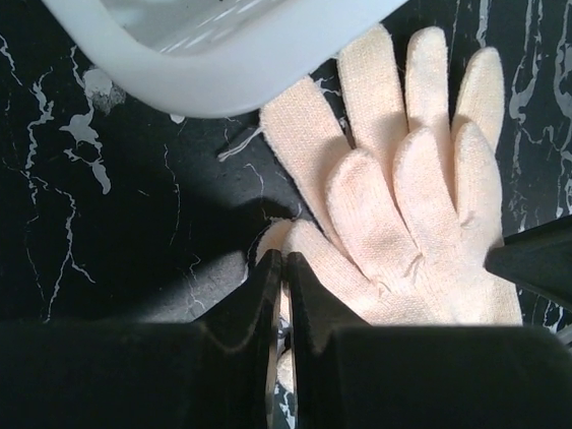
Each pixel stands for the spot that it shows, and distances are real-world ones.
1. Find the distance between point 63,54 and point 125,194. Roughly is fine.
roughly 5 centimetres
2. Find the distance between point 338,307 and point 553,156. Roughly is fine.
roughly 23 centimetres
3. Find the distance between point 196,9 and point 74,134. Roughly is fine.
roughly 6 centimetres
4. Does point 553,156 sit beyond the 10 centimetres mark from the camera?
yes
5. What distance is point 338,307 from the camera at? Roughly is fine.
roughly 9 centimetres
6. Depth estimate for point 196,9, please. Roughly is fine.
roughly 13 centimetres
